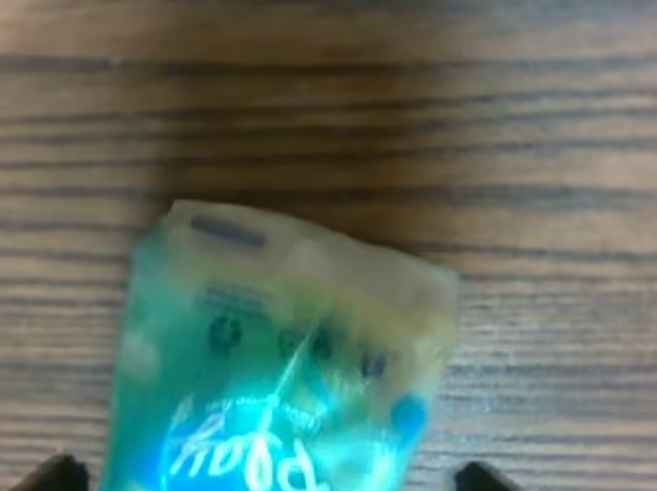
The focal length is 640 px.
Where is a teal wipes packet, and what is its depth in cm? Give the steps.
Location: (287, 348)
Opposite edges: (114, 398), (412, 448)
Size in pixels = √((412 - 114)² + (448 - 398)²) = 302 px
Real size ≈ 4.6 cm
Distance from the camera = focal length · real size / size in pixels = 640 · 4.6 / 302 = 9.7 cm
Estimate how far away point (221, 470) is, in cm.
9.3
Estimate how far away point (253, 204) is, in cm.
11.4
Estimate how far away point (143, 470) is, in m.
0.095
